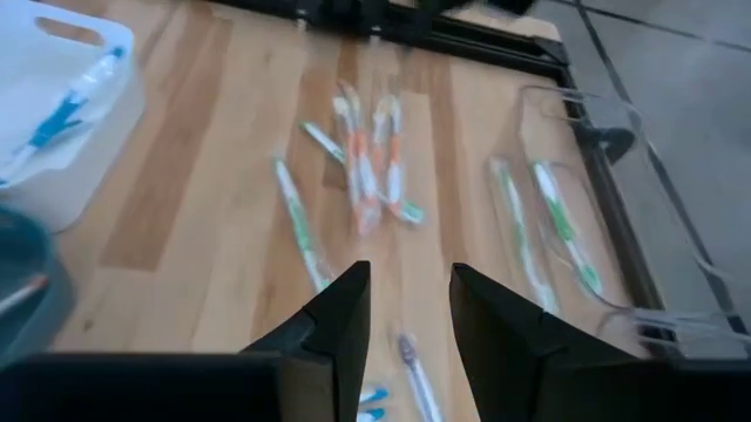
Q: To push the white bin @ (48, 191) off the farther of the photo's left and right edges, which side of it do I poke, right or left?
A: left
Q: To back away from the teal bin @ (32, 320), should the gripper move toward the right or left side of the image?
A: right
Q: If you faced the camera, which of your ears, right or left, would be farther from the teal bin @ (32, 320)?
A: left
